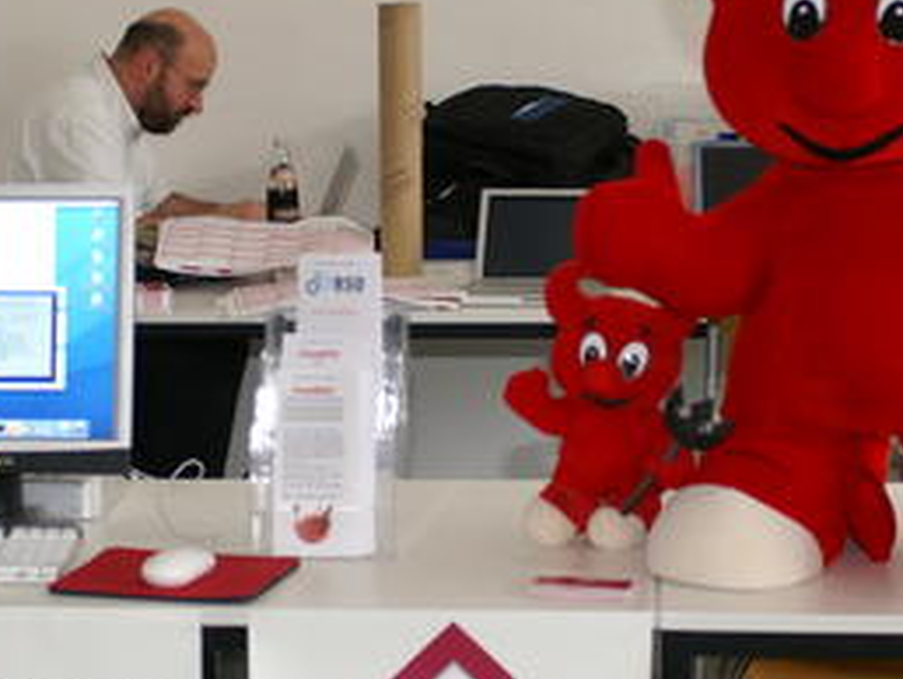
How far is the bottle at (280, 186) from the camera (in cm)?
630.9
